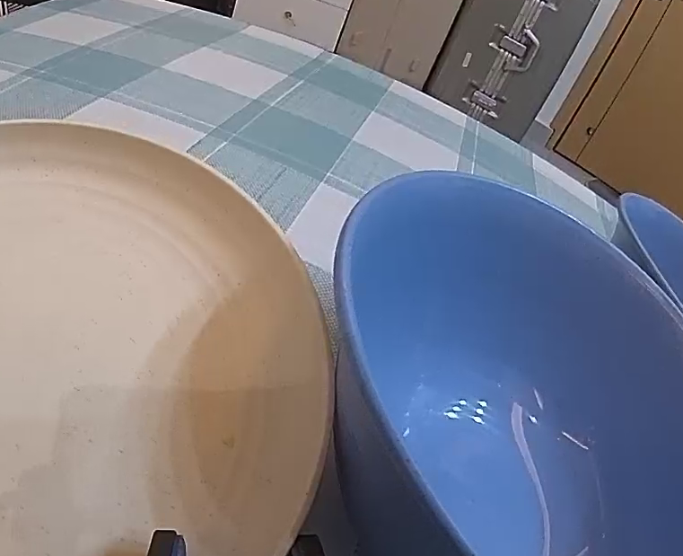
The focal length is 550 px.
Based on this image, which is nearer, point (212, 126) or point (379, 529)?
point (379, 529)

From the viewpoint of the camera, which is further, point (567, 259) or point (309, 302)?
point (567, 259)

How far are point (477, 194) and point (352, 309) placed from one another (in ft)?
0.310

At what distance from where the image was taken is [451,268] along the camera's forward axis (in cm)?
18.2

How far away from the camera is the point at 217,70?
0.392 meters

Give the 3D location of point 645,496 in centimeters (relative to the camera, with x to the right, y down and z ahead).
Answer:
(11.4, 6.9, 16.7)

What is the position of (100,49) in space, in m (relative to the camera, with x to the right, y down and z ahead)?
(-0.170, -0.185, 0.369)

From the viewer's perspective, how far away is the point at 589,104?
1.991 metres

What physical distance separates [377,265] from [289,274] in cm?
2.6

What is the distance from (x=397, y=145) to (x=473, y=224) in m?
0.220

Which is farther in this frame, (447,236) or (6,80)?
(6,80)

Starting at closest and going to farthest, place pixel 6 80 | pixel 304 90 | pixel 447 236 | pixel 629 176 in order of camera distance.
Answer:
1. pixel 447 236
2. pixel 6 80
3. pixel 304 90
4. pixel 629 176

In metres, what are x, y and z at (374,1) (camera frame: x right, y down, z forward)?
(0.134, -0.844, 1.519)

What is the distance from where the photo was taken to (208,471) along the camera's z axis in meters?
0.128

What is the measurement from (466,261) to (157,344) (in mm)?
104

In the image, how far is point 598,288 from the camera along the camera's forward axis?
0.194m

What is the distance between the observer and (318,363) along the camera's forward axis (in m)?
0.139

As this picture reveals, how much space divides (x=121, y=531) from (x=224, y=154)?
8.87 inches

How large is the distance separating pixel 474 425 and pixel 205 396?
99 mm

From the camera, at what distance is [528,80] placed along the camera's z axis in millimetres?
1541

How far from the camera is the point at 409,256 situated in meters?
0.166

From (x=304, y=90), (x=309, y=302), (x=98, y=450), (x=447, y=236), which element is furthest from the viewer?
(x=304, y=90)

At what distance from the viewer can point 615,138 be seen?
2044mm
